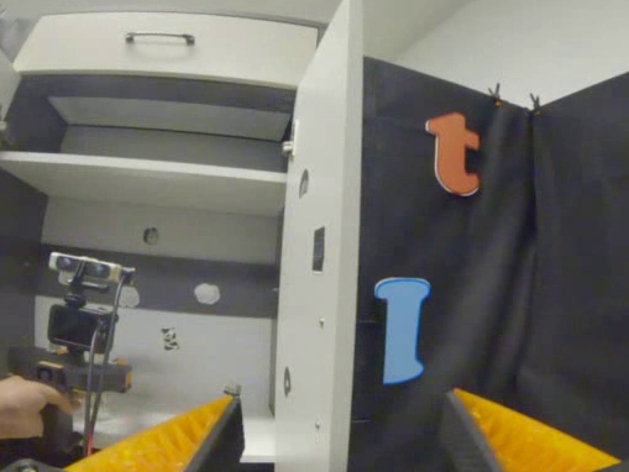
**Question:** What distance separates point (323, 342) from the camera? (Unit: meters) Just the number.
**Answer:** 0.299

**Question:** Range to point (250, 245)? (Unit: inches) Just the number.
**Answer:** 31.3

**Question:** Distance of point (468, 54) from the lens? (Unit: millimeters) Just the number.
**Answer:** 1729

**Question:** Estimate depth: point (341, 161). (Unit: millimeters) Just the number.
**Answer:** 298

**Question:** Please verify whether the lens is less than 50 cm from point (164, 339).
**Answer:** No

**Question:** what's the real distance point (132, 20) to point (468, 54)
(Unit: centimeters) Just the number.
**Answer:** 174.9

